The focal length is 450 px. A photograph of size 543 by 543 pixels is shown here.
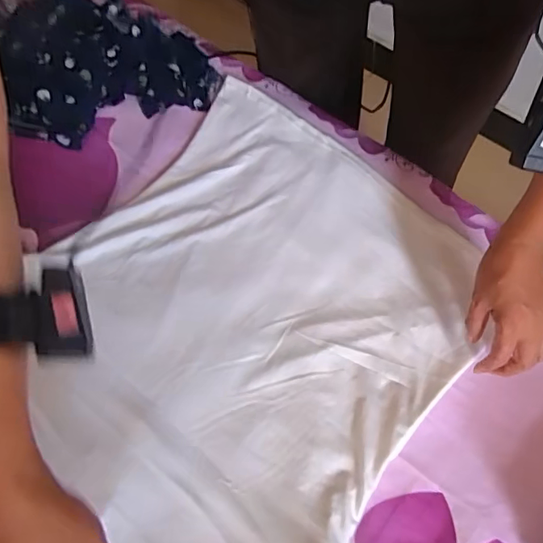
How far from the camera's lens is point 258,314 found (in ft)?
1.94

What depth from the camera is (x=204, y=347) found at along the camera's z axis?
22.75 inches

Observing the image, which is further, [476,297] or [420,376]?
[420,376]

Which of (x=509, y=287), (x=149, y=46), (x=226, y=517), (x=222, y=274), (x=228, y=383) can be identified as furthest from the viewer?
(x=149, y=46)

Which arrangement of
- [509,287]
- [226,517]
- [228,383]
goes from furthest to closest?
[228,383], [226,517], [509,287]

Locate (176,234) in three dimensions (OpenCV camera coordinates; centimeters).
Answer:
(-12.1, -4.4, 65.9)

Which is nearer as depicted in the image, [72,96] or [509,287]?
[509,287]

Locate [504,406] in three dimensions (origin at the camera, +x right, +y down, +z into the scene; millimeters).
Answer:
(281, 163, 491)

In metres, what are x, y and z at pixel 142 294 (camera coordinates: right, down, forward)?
(-0.157, 0.035, 0.619)

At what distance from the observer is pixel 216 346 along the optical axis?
22.72 inches

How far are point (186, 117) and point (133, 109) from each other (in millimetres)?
85

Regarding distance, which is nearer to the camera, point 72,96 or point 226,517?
point 226,517

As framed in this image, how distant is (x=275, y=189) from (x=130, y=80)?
28.6 centimetres

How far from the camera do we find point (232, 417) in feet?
1.76

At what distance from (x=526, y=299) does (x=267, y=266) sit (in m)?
0.33

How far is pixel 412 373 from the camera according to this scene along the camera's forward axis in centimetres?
51.2

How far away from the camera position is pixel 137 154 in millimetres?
727

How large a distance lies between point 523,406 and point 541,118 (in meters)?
0.33

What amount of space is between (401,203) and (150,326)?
1.182 feet

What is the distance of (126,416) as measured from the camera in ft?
1.78

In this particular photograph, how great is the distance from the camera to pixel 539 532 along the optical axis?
408 mm

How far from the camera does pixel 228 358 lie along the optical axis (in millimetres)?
569

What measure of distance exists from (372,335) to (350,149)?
0.864 ft
